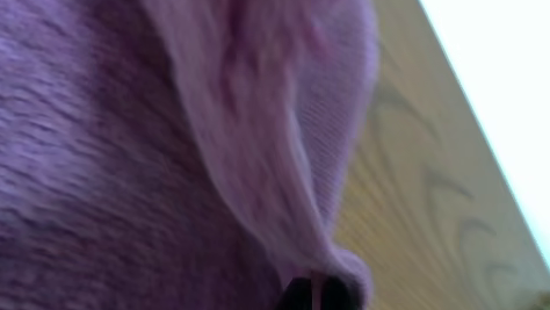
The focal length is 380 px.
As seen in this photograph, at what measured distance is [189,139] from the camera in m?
0.175

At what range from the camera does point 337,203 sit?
10.48 inches

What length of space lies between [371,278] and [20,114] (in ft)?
0.855

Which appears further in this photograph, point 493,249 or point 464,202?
point 493,249

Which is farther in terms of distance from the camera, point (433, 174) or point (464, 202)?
point (464, 202)

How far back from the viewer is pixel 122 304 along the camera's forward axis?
157mm

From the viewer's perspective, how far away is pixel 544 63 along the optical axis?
12.34 inches

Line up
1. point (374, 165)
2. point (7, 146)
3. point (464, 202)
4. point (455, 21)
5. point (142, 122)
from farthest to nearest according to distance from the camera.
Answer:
point (464, 202) → point (455, 21) → point (374, 165) → point (142, 122) → point (7, 146)

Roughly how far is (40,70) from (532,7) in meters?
0.335

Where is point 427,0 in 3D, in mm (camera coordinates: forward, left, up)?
(311, -130, 132)

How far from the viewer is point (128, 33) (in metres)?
0.170

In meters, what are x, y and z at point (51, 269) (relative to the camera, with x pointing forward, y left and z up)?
(0.148, 0.083, -0.043)

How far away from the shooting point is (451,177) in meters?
0.364

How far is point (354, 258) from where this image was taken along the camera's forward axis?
288 mm

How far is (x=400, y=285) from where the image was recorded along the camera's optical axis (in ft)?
1.082

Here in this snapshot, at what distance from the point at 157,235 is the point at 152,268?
0.55 inches

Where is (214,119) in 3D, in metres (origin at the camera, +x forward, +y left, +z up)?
(0.170, 0.026, 0.016)

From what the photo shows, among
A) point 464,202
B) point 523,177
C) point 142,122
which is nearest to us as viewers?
point 142,122

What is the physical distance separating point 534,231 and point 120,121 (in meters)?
0.601

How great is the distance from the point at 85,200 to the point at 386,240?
0.235 m

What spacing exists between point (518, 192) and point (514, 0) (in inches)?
11.38

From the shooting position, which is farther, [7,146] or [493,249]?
[493,249]

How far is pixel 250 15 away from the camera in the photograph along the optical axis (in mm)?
185
